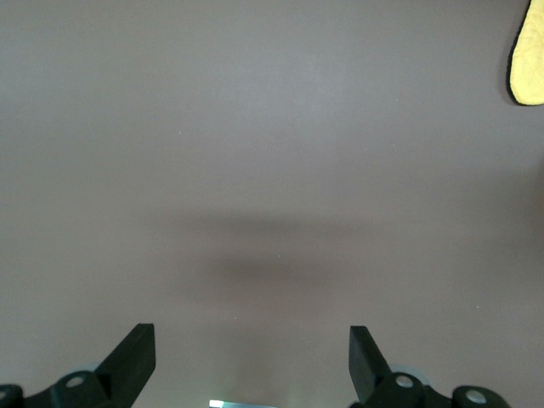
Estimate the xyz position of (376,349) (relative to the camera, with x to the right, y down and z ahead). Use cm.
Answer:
(3.9, 5.4, 12.5)

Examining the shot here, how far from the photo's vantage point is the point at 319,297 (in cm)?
61.4

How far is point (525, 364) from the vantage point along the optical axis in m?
0.63

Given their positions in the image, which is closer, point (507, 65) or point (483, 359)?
point (507, 65)

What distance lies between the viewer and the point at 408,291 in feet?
1.99

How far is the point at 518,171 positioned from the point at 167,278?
0.65 metres

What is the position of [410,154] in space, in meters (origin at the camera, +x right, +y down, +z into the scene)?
(0.231, -0.091, 0.561)

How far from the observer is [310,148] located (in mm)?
562

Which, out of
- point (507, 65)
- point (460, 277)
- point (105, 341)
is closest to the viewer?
point (507, 65)

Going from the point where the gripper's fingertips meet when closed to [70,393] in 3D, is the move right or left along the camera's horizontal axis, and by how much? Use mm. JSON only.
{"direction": "left", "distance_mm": 51}

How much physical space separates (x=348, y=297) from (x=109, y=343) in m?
0.48

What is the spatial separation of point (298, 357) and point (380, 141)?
0.43m

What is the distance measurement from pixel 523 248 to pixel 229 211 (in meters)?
0.53

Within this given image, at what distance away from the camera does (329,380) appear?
2.123 ft

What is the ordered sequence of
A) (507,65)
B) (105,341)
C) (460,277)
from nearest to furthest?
(507,65)
(460,277)
(105,341)

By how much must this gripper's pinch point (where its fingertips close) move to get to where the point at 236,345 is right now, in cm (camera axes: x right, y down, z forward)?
(-6.4, 20.6, 47.4)

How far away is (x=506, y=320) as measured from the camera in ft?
2.01

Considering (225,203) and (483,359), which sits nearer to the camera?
(225,203)

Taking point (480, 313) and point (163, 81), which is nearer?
point (163, 81)

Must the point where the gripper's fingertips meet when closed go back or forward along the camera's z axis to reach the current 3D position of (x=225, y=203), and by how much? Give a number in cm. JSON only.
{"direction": "forward", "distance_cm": 41.8}

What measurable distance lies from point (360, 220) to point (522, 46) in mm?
370

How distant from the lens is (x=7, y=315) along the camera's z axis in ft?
2.10

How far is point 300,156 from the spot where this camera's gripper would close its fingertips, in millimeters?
431

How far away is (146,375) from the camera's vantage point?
141mm

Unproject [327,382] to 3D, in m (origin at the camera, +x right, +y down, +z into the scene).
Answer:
(0.105, 0.347, 0.648)

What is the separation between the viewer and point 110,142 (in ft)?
1.87

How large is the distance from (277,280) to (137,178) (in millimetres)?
312
